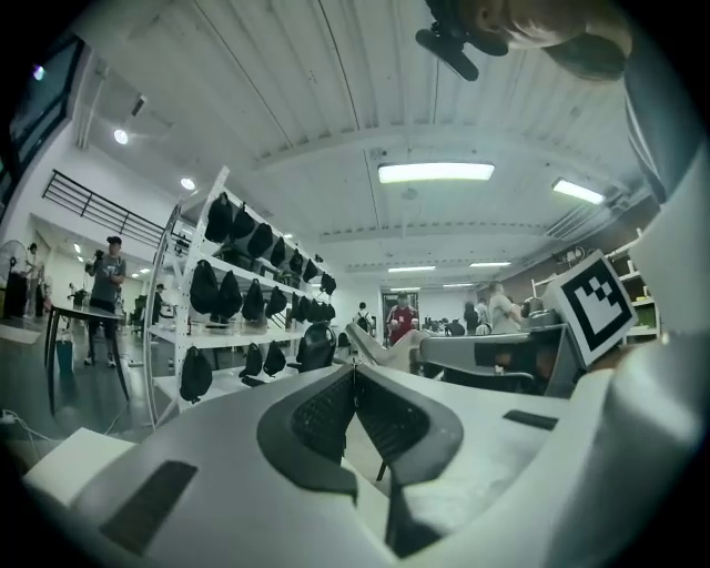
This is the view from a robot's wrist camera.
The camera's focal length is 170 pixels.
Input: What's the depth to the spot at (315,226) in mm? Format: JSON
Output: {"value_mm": 3124}
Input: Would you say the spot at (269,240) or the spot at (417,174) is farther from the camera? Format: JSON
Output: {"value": "spot at (417,174)"}
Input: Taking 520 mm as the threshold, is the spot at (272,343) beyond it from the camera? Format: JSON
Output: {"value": true}
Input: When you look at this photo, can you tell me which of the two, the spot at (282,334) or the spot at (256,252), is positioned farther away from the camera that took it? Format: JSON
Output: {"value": "spot at (282,334)"}
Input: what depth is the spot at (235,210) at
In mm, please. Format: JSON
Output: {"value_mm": 885}
